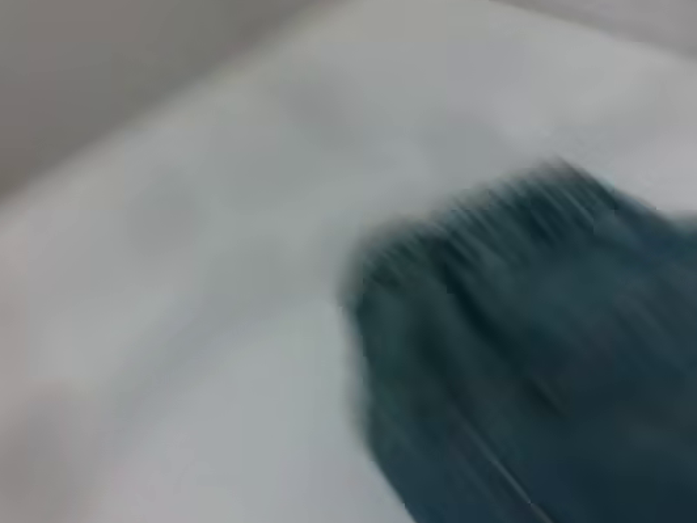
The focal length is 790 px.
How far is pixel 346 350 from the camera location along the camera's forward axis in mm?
413

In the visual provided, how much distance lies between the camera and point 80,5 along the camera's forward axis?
109.7 cm

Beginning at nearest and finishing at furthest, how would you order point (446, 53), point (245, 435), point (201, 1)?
point (245, 435) → point (446, 53) → point (201, 1)

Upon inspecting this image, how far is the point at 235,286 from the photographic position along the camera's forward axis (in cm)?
48.9

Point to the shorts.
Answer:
[599,391]

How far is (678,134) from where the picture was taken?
0.450 meters

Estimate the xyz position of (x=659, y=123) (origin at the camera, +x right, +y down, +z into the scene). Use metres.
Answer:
(0.182, -0.080, 0.463)

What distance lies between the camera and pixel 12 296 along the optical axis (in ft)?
1.908

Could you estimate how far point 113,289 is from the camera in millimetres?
538

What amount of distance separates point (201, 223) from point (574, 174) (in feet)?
0.838

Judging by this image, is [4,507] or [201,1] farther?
[201,1]

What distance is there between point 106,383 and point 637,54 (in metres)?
0.393

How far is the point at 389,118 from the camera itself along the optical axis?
57.1cm

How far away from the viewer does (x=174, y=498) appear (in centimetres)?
38.5

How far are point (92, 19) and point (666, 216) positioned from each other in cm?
92.3

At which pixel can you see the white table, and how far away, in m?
(180, 351), 0.463 m

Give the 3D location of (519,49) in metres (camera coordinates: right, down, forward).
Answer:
(0.124, -0.153, 0.575)

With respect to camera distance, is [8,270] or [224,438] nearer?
[224,438]

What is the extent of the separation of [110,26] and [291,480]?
3.025 feet
